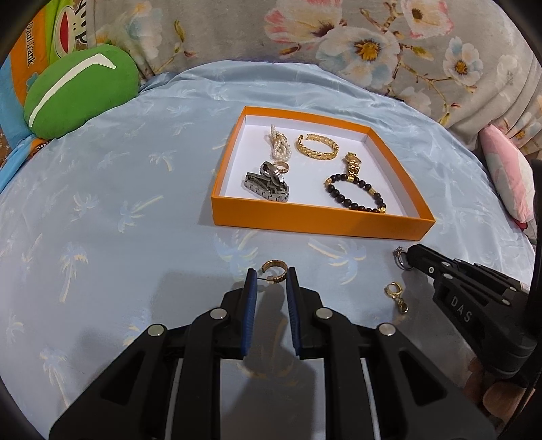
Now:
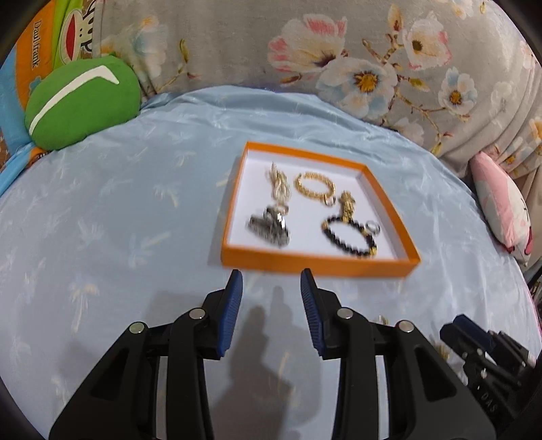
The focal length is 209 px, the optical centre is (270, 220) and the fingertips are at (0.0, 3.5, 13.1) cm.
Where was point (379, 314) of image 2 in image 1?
[392, 281]
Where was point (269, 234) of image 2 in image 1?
[266, 190]
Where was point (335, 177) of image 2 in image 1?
[339, 140]
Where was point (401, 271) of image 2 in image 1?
[414, 231]
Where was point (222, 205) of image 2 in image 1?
[217, 166]
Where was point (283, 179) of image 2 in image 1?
[282, 140]
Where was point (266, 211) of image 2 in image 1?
[263, 168]
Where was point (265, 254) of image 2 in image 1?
[262, 207]
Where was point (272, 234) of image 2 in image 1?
[270, 190]
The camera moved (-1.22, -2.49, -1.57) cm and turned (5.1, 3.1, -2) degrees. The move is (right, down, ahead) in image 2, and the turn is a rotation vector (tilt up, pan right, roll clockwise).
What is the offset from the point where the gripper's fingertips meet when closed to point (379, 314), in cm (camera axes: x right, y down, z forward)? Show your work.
In image 1: (392, 281)
Lens distortion: too large to triangulate
Depth by eye ≈ 16.5 cm
Right of the camera ≈ 10.4 cm
Down from the camera ≈ 9.1 cm
Offset = (right, down, depth) - fingertips = (10.4, 9.1, 16.5) - (0.0, 3.5, 13.1) = (10.4, 5.6, 3.4) cm
Between the fingers? no
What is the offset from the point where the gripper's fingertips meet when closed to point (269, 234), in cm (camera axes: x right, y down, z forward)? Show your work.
In image 1: (266, 190)
Lens distortion: small
Corrected for the turn = (266, 190) rotated by (-5.1, -3.1, 2) degrees = (255, 208)
Disparity in y = 208 - 234 = -26 px
Pixels from centre = 208 - 220 = -12 px
Depth = (focal length × move down - pixels from centre × move ahead) / disparity = (209 × (-2.49) - (-12) × (-1.57)) / (-26) = (-520.41 - 18.84) / (-26) = -539.25 / (-26) = 20.7 cm
Right of the camera = (x - centre x) × depth / focal length = (269 - 270) × 20.7 / 209 = -0.1 cm
Down from the camera = (y - centre y) × depth / focal length = (234 - 220) × 20.7 / 209 = 1.4 cm
Offset = (right, down, depth) - fingertips = (-0.1, 1.4, 20.7) - (0.0, 3.5, 13.1) = (-0.1, -2.1, 7.6) cm
Between the fingers? no
